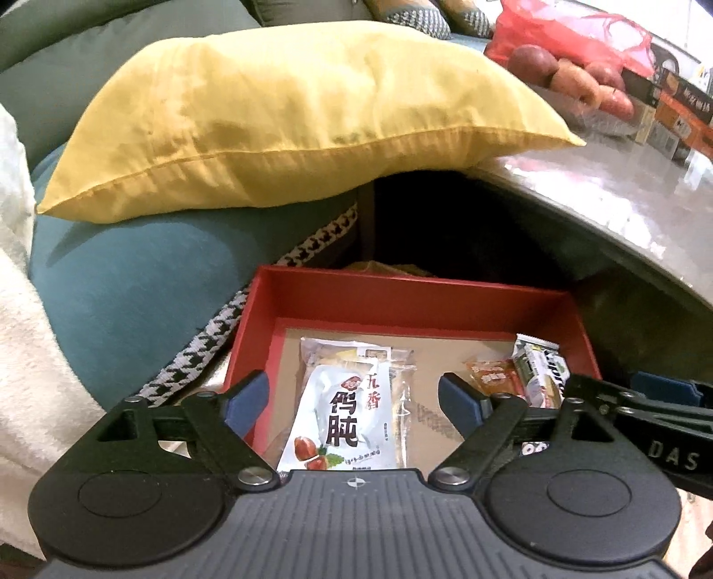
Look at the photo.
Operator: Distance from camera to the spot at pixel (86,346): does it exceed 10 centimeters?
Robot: Yes.
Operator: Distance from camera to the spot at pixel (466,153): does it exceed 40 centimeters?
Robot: No.
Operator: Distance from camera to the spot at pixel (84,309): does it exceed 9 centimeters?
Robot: Yes.
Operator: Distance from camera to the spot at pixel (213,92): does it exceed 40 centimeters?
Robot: No.
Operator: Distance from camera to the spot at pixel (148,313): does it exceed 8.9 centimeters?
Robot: Yes.
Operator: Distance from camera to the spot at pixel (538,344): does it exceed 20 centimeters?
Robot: Yes.
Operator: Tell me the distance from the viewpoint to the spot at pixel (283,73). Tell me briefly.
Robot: Looks like 17.7 centimeters.
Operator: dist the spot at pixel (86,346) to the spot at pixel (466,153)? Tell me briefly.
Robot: Somewhere around 28.7 centimeters.
